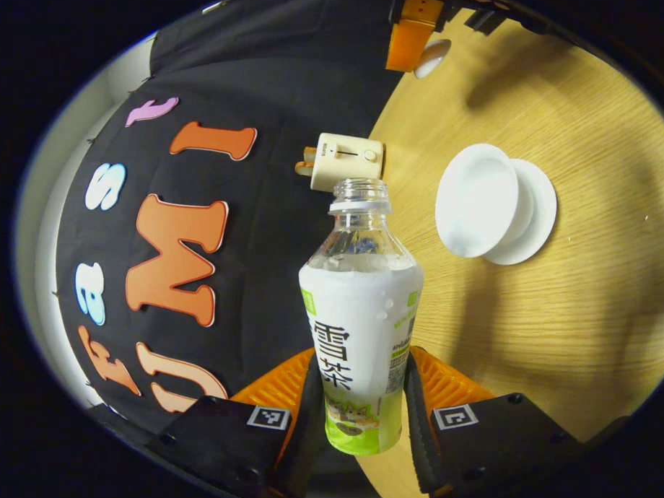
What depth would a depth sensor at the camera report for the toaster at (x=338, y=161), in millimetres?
approximately 517 millimetres
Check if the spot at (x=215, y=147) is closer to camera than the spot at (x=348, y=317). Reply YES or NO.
NO
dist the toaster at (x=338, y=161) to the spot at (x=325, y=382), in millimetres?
approximately 523 millimetres
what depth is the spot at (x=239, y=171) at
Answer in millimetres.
approximately 634 millimetres
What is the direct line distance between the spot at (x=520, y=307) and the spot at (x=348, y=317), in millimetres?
approximately 129 millimetres
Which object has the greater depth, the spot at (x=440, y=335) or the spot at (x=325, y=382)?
the spot at (x=440, y=335)
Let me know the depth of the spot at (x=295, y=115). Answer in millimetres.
approximately 642 millimetres
